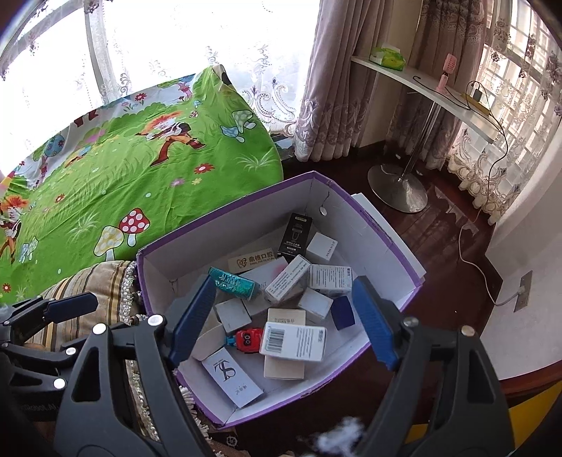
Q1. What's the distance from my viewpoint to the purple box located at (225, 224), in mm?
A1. About 308mm from the camera.

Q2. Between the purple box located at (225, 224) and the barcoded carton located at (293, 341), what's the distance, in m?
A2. Just about 0.186m.

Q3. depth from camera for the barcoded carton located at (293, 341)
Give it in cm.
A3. Approximately 23.6cm.

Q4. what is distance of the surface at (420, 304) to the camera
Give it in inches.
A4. Its depth is about 33.0in.

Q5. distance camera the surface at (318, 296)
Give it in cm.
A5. The camera is 29.0cm from the surface at (318, 296).

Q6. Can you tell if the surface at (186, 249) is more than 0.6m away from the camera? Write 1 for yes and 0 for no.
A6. 0

